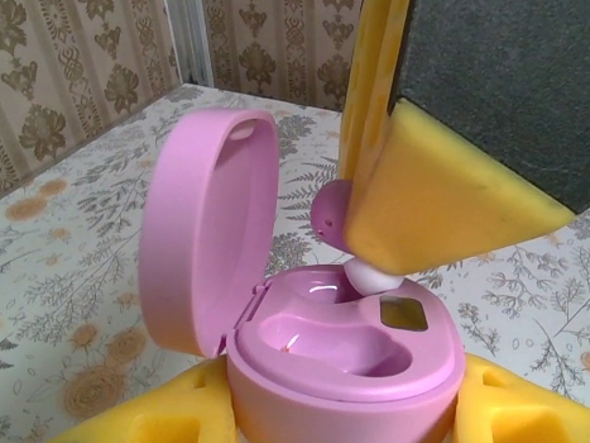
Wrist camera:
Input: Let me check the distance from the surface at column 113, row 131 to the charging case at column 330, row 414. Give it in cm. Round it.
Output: 68 cm
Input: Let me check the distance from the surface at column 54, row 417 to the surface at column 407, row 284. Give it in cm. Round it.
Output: 34 cm
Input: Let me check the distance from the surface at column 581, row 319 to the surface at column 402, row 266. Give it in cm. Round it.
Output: 37 cm
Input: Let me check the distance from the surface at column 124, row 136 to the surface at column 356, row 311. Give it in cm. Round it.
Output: 64 cm
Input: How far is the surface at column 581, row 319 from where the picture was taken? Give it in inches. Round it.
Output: 15 in
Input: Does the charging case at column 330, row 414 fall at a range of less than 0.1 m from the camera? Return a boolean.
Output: true
